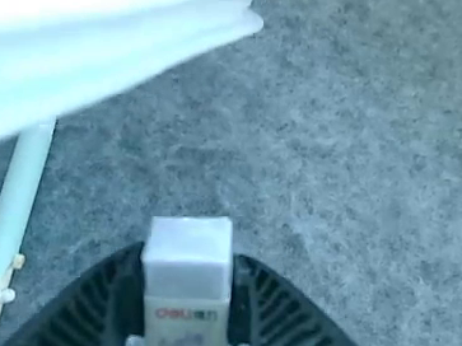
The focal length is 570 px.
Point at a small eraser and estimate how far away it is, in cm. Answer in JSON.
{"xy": [186, 323], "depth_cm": 11.8}
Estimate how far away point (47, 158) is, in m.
0.225
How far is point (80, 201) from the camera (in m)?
0.220
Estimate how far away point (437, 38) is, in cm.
26.0
